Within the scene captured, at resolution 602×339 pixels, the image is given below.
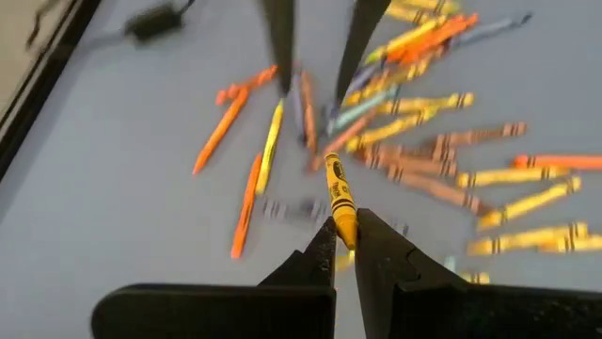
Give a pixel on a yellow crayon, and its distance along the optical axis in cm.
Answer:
[338,192], 11.9 cm

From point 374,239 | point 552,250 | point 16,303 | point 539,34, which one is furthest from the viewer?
point 539,34

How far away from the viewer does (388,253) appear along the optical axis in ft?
0.237

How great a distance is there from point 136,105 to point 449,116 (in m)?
0.319

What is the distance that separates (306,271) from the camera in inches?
2.45

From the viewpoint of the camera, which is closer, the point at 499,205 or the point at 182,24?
the point at 499,205

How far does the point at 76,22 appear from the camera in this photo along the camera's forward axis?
36.0 cm

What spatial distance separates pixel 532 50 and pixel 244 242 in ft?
1.094

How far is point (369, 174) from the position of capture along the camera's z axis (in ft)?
0.903

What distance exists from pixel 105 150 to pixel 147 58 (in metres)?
0.114

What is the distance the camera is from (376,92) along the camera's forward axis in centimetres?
29.6

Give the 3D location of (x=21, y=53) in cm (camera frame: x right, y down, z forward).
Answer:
(-33.1, -14.0, 35.4)

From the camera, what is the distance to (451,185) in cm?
26.4

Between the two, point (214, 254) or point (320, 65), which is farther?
point (320, 65)

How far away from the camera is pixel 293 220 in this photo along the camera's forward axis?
0.882 ft

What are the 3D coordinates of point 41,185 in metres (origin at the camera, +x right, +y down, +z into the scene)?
(-0.266, 0.012, 0.306)

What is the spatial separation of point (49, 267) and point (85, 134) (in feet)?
0.444

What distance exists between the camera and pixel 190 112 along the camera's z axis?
315 mm
